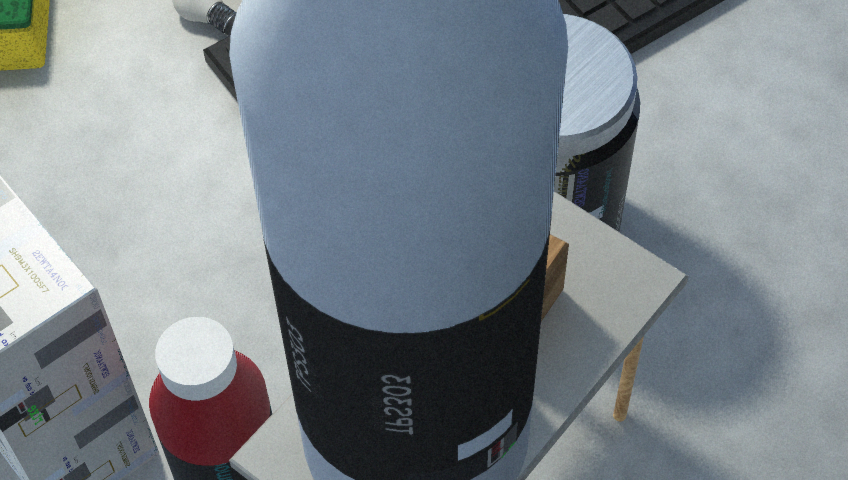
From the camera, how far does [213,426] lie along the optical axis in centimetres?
60.8

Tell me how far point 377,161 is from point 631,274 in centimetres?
27.7

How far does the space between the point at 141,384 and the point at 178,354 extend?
15.0 centimetres

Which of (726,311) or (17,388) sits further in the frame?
(726,311)

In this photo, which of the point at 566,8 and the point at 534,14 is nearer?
the point at 534,14

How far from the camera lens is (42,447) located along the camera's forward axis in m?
0.641

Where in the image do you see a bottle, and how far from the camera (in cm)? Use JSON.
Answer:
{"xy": [205, 400], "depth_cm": 60.0}

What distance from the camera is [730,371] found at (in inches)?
28.92

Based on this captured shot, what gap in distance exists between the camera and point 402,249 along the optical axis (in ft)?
1.324

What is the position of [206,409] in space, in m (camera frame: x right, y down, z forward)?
(-0.085, 0.066, 0.603)

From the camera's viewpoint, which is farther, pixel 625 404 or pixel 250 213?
pixel 250 213

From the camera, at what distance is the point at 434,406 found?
483 millimetres

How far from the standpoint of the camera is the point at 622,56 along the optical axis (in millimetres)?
680

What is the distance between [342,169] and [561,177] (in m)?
0.309

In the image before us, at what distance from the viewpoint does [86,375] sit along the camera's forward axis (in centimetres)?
62.6

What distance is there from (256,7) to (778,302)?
438 millimetres

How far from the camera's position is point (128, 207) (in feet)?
2.594

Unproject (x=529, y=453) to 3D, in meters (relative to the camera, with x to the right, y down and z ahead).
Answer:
(0.040, 0.082, 0.589)
